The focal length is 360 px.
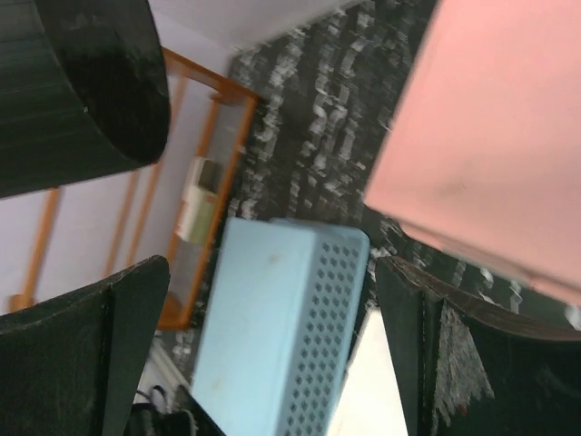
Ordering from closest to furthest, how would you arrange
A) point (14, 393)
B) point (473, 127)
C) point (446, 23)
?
point (14, 393) → point (473, 127) → point (446, 23)

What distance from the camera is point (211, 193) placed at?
718 millimetres

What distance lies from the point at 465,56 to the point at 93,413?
13.23 inches

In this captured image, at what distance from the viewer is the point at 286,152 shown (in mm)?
603

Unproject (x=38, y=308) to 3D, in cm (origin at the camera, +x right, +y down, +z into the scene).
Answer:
(-6.1, 2.1, 8.5)

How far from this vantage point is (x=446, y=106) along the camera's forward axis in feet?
0.972

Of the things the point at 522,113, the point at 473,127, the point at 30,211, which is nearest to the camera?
the point at 522,113

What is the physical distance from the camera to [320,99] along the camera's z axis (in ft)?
1.843

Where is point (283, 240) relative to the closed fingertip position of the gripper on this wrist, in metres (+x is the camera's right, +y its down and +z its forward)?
(-0.001, 0.006, 0.275)

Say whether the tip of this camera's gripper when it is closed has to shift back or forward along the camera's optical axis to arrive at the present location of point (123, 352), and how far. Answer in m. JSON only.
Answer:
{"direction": "back", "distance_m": 0.044}

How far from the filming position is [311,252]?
38.5 centimetres

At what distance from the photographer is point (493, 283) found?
317 millimetres

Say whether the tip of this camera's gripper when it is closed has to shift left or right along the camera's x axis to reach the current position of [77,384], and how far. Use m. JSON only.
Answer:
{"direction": "left", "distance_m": 0.041}

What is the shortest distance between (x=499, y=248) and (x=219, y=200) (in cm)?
56.2

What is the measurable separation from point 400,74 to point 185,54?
1.860 feet

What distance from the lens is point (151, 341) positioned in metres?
0.127

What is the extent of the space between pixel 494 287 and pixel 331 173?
26.2 cm

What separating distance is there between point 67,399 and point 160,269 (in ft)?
0.205

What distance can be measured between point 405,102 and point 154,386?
784 millimetres

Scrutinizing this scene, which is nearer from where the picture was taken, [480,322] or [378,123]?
[480,322]

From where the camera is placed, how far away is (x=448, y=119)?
11.48 inches

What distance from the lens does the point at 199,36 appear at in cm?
82.8

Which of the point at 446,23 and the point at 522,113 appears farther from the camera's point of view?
the point at 446,23

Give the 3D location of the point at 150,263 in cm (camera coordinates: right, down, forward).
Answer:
(-5.0, 1.5, 12.7)

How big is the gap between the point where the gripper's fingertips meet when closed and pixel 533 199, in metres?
0.190

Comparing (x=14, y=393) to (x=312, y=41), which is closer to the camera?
(x=14, y=393)

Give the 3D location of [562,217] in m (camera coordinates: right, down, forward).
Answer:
(0.168, -0.002, 0.219)
